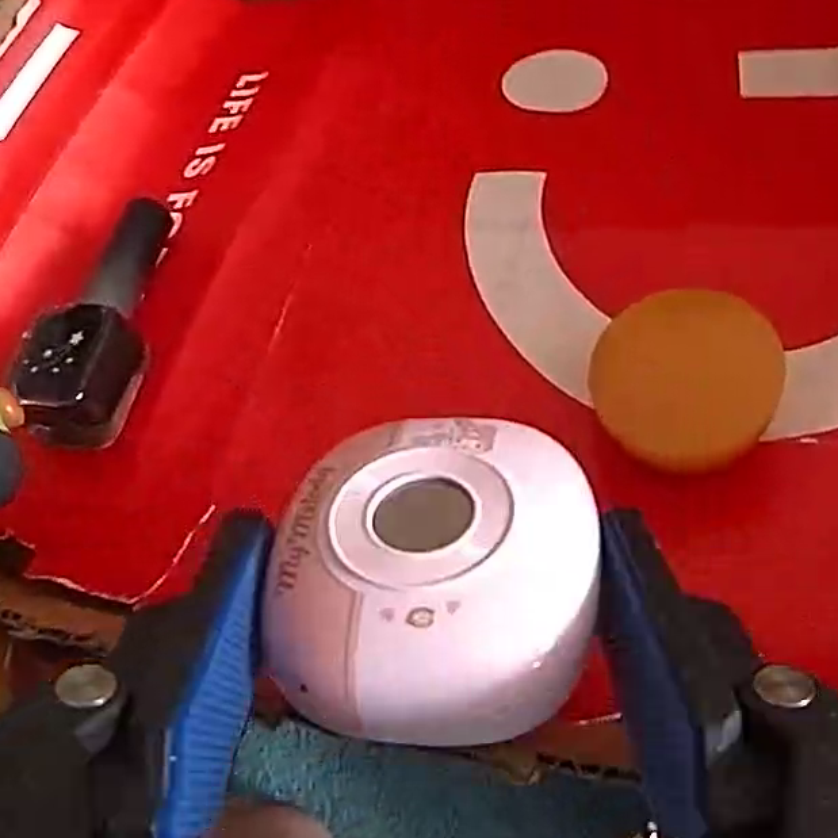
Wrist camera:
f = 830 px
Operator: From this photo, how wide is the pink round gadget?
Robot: 43 mm.
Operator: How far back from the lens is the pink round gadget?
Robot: 96 mm.
